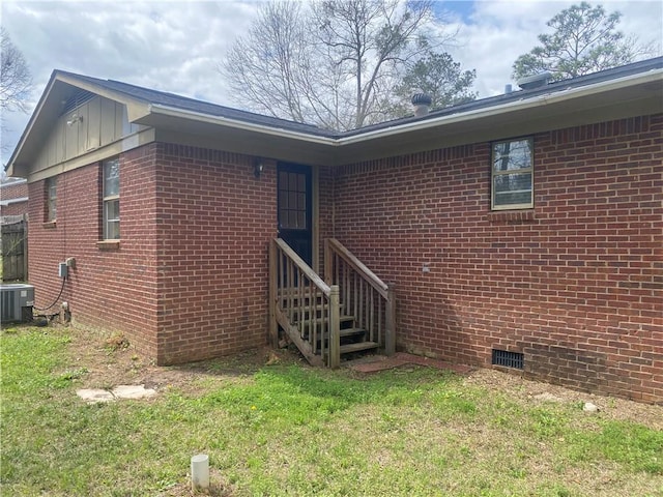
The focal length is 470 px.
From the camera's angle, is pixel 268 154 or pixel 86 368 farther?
pixel 268 154

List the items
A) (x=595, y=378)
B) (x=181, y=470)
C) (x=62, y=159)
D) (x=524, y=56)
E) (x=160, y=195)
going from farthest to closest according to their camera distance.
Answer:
(x=524, y=56) → (x=62, y=159) → (x=160, y=195) → (x=595, y=378) → (x=181, y=470)

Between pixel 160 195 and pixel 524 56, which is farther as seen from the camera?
pixel 524 56

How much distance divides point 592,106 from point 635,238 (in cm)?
146

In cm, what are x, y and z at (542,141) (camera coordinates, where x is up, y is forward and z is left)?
(126, 553, -248)

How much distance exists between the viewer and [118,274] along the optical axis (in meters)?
7.13

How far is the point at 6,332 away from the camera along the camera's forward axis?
8172 mm

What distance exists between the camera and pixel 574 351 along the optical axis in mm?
5258

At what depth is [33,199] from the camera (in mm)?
10602

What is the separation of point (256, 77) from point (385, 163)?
1857cm

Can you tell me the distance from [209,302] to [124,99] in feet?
9.38

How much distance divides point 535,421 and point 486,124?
3468 mm

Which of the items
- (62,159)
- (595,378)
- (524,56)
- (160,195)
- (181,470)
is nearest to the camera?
(181,470)

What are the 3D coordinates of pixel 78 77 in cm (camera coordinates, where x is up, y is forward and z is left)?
(271, 743, 401)

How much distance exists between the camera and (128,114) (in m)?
5.86

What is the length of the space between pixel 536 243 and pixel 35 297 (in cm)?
1055

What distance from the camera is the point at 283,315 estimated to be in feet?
22.5

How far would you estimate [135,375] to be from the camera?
5.71 meters

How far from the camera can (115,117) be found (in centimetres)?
719

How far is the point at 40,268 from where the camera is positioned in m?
10.4

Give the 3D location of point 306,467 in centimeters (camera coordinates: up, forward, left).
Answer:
(-156, 335, 18)

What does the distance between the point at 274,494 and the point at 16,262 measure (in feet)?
42.0

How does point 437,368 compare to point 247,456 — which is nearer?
point 247,456
